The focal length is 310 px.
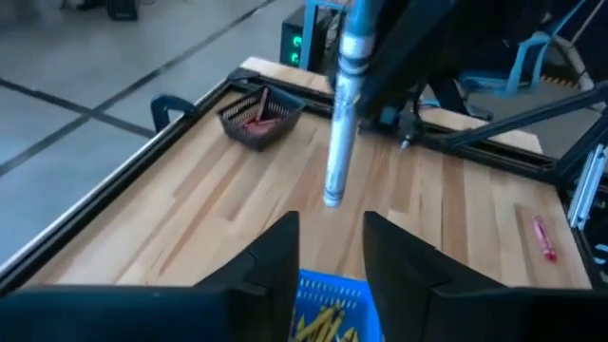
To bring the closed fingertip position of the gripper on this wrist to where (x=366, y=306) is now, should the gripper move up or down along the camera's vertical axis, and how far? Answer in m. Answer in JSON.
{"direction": "down", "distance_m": 0.147}

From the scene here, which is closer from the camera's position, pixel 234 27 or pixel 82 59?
pixel 82 59

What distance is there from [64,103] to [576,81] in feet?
15.253

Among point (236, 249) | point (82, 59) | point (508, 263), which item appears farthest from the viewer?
point (82, 59)

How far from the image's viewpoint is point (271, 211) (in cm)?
49.4

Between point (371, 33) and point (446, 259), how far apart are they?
0.062 meters

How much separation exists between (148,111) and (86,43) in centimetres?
126.2

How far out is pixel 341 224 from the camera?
49.1 centimetres

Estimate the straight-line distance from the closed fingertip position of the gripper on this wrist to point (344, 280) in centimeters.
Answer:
28.0

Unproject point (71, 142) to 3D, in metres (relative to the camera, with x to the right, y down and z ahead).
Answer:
(-1.382, -0.187, 1.797)

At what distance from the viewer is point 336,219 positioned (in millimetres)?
498

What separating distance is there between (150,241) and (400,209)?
39.5 cm

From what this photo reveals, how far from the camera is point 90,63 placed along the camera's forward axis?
2465mm

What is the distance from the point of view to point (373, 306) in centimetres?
36.5

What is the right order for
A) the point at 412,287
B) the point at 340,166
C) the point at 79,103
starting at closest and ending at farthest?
the point at 412,287
the point at 340,166
the point at 79,103

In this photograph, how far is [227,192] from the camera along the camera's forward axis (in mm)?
512

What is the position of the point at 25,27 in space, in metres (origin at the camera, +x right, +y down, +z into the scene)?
(-2.498, -1.305, 2.717)

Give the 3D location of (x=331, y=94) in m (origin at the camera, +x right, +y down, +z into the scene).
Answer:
(0.061, -0.192, 0.746)

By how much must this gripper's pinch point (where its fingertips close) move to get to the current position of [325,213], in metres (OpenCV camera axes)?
(0.022, 0.046, 0.395)

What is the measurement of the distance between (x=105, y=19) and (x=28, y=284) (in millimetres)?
3604

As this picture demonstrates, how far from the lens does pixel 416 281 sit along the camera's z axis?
0.213ft

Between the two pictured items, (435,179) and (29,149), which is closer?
(435,179)

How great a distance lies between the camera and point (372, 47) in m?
0.087

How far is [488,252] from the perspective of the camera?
48.5 cm

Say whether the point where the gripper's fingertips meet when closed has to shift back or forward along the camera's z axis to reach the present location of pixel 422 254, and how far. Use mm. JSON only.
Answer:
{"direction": "back", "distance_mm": 37}

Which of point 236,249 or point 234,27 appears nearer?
point 236,249

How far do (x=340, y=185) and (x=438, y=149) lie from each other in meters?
0.595
